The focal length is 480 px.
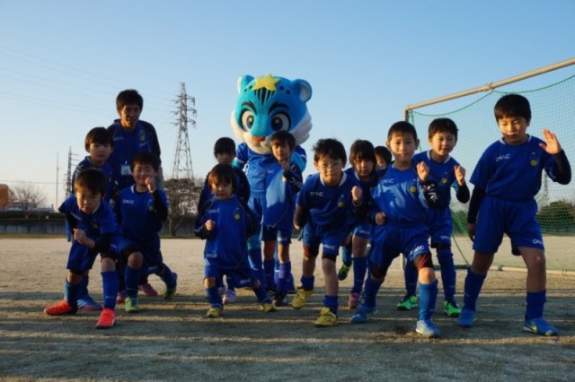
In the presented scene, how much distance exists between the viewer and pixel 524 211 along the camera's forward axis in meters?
3.73

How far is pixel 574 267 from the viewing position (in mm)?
8820

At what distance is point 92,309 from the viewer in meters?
4.59

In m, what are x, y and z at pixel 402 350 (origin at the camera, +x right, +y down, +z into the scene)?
(0.74, 1.02, 3.09)

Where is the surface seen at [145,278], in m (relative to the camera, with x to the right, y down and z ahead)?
(-1.55, 0.95, 5.24)

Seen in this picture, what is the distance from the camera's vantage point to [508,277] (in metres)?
7.17

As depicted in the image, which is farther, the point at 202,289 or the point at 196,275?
the point at 196,275

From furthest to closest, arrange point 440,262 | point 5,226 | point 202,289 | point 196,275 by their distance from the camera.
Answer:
point 5,226, point 196,275, point 202,289, point 440,262

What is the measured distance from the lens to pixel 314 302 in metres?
5.03

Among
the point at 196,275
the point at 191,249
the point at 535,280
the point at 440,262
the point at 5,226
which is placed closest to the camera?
the point at 535,280

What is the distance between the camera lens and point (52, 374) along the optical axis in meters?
2.64

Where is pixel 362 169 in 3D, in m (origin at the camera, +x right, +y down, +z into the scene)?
(0.75, -0.21, 4.79)

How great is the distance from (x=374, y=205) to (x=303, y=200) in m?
0.62

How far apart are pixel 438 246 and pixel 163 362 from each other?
9.05 feet

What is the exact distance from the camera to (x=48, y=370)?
2699 millimetres

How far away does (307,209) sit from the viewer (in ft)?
14.1

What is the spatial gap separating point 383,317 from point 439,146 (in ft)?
5.23

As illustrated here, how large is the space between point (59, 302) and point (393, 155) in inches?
141

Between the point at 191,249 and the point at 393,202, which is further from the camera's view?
the point at 191,249

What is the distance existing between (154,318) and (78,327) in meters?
0.63

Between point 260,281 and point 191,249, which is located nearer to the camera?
point 260,281

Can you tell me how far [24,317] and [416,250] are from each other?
3369mm

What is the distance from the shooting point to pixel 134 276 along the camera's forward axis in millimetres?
4586
